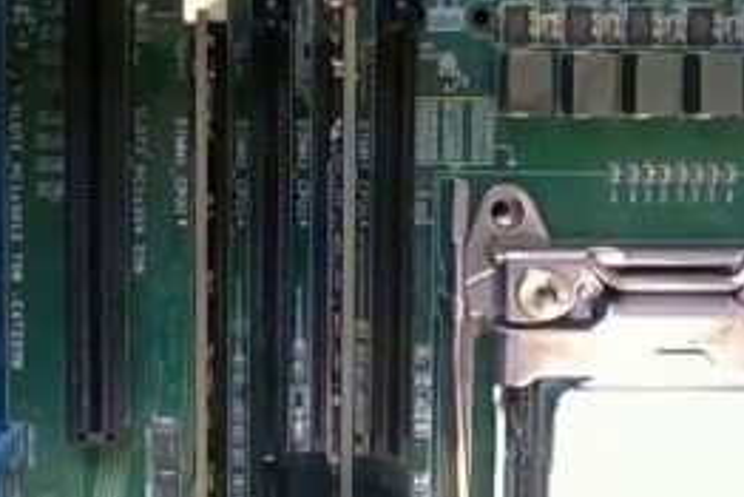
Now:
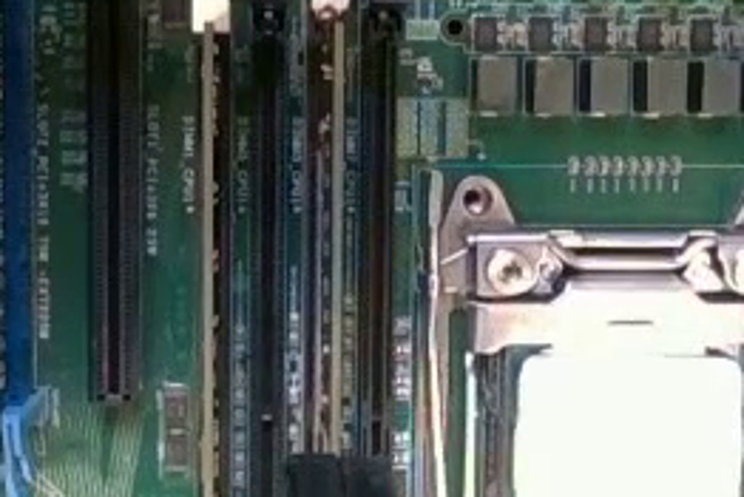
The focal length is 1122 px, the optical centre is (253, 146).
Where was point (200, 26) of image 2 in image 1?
[192, 16]
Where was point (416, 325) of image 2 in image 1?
[437, 353]
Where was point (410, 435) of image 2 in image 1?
[430, 478]
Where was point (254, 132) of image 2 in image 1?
[254, 135]
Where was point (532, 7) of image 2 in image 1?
out of view
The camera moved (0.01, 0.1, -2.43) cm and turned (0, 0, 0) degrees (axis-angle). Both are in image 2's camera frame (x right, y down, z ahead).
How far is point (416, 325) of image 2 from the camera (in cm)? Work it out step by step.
In image 1: (437, 353)
Lens distortion: small
With the camera's turn undone = (437, 353) rotated by (0, 0, 0) degrees = (437, 353)
Shift in y = 353 − 325 = 28 px
Pixels from centre = 353 − 146 = 207 px
Depth = (focal length × move down − pixels from centre × move ahead) ÷ shift = (1122 × 0.1 − 207 × (-2.43)) ÷ 28 = (112.2 − (-503.01)) ÷ 28 = 615.21 ÷ 28 = 22.0 cm
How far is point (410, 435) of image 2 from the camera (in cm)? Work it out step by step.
In image 1: (430, 478)
Lens distortion: small
With the camera's turn undone = (430, 478) rotated by (0, 0, 0) degrees = (430, 478)
Shift in y = 478 − 435 = 43 px
Pixels from centre = 478 − 146 = 332 px
Depth = (focal length × move down − pixels from centre × move ahead) ÷ shift = (1122 × 0.1 − 332 × (-2.43)) ÷ 43 = (112.2 − (-806.76)) ÷ 43 = 918.96 ÷ 43 = 21.4 cm
